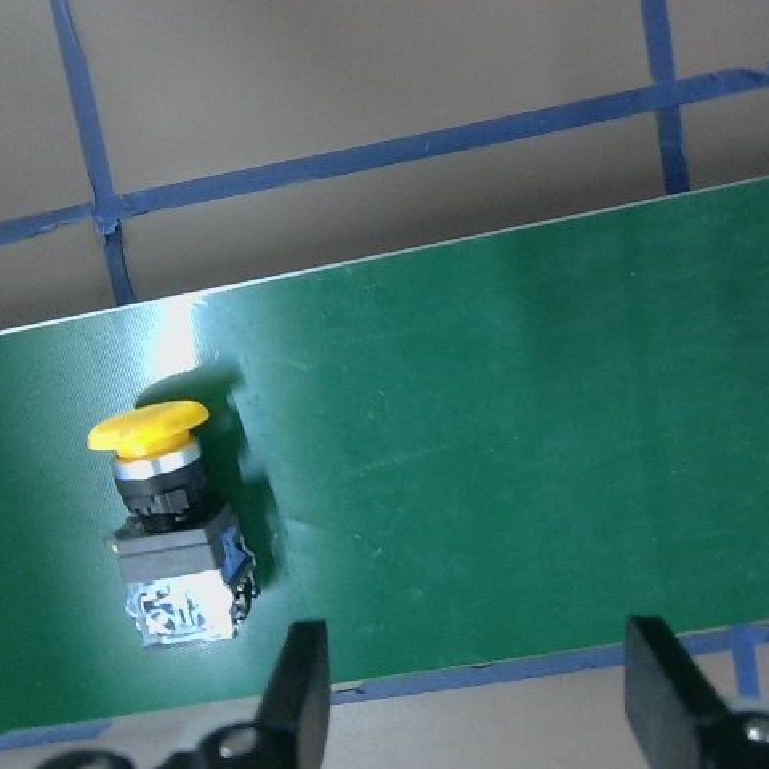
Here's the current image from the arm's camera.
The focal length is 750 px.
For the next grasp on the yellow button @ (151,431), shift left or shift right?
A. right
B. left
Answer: B. left
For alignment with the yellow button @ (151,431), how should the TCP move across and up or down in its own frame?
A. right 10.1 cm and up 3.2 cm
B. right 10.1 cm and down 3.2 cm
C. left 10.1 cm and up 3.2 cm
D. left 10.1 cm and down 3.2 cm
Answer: C. left 10.1 cm and up 3.2 cm
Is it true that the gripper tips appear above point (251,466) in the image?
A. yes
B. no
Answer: B. no
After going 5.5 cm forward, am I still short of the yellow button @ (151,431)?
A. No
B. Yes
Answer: B. Yes
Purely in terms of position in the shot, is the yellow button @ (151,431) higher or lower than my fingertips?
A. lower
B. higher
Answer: B. higher
